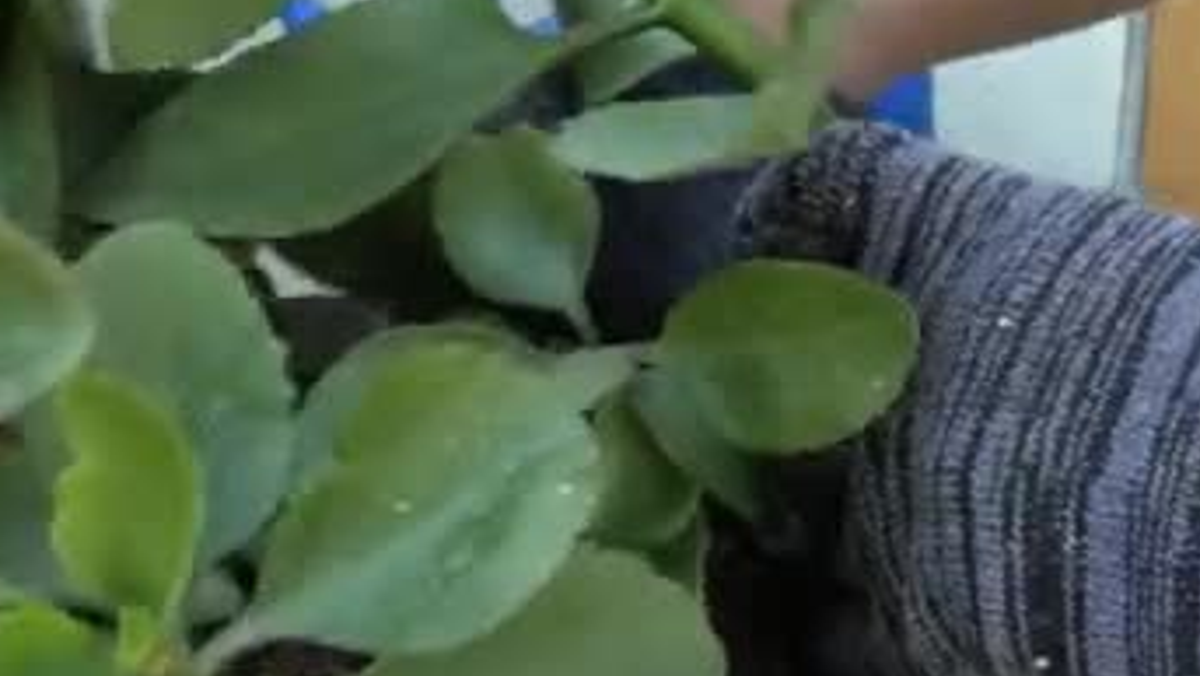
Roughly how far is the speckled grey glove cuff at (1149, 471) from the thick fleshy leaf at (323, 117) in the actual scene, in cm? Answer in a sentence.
It comes to 15.6 cm.
